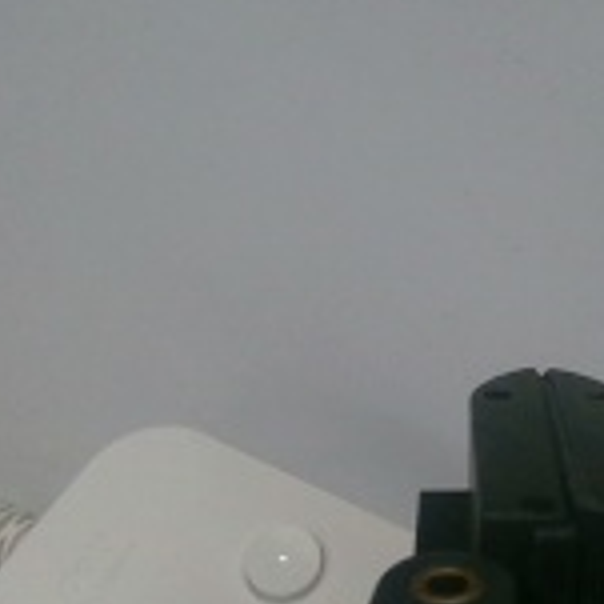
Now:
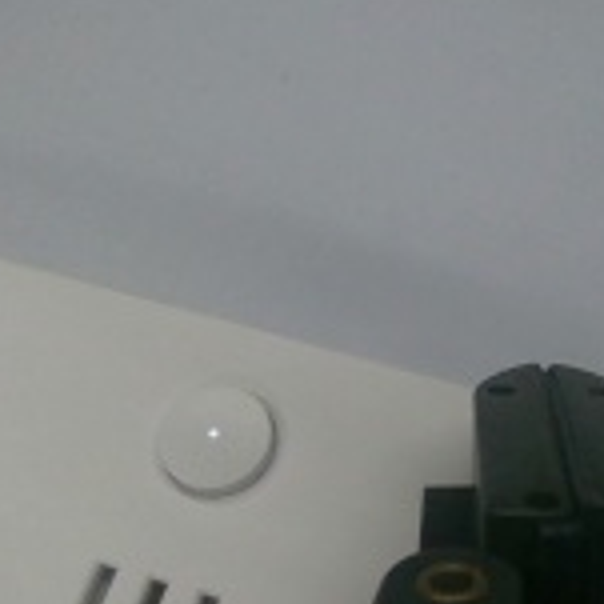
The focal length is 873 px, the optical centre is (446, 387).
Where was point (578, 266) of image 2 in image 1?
out of view
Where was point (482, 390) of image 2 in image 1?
on the gripper
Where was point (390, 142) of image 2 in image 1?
out of view
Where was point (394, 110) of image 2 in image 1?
out of view
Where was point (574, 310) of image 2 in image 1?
out of view
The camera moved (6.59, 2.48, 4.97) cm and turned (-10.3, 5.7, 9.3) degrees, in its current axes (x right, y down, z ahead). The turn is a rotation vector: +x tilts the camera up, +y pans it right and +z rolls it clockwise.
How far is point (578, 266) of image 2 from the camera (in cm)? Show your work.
Same point in image 1: out of view, so can't triangulate
Estimated depth ~ 16.1 cm
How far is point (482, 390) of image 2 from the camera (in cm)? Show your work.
Same point in image 1: it moves with the camera, so can't triangulate
Estimated depth ~ 10.2 cm
